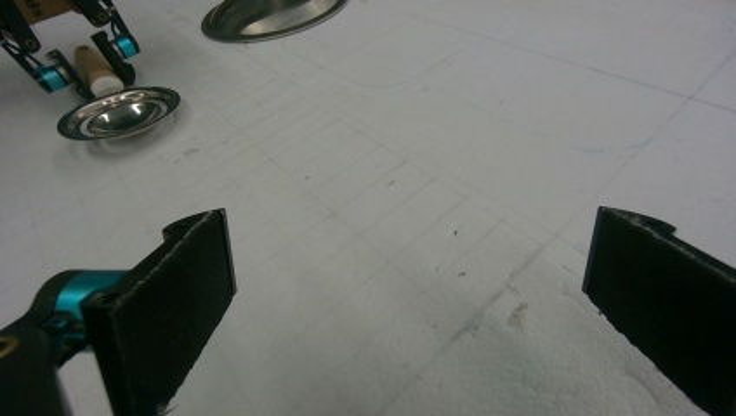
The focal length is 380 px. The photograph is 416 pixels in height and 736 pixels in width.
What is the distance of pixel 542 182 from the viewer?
172mm

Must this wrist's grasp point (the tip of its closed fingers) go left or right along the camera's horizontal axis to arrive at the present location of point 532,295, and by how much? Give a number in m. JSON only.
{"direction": "right", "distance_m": 0.051}

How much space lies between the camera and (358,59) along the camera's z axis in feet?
0.903

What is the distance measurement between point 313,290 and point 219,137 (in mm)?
131

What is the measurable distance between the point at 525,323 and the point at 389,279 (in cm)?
5.1

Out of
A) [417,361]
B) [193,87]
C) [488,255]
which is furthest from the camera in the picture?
[193,87]

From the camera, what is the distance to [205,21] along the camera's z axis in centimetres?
36.6

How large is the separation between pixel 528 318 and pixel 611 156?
0.323 ft

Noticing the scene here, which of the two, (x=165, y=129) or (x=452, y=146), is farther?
(x=165, y=129)

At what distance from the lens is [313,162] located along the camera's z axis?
0.203 m

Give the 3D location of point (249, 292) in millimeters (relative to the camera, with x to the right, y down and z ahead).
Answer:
(-48, 34, 152)

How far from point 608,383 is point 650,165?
108mm

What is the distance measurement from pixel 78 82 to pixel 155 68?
6.5 centimetres

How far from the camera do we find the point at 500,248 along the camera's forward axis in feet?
0.496

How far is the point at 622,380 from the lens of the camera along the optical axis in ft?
0.375

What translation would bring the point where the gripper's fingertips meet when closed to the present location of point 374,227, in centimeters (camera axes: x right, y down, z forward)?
(-0.6, 0.2, 5.5)

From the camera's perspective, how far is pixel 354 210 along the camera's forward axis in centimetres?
17.6

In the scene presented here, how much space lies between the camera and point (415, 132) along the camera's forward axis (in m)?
0.209

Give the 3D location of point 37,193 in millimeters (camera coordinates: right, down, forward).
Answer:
(-193, -8, 218)

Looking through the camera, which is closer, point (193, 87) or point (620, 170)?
point (620, 170)

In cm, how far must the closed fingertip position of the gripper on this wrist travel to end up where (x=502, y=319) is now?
5.4

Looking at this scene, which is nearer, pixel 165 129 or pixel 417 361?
pixel 417 361

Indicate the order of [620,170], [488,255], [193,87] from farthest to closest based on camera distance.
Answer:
[193,87], [620,170], [488,255]

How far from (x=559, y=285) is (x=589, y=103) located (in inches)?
4.80

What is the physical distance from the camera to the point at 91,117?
252 mm

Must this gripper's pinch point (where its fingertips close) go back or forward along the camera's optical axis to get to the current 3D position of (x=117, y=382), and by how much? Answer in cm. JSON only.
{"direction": "back", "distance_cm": 5.6}

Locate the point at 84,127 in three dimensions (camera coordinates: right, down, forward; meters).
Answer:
(-0.185, -0.052, 0.244)
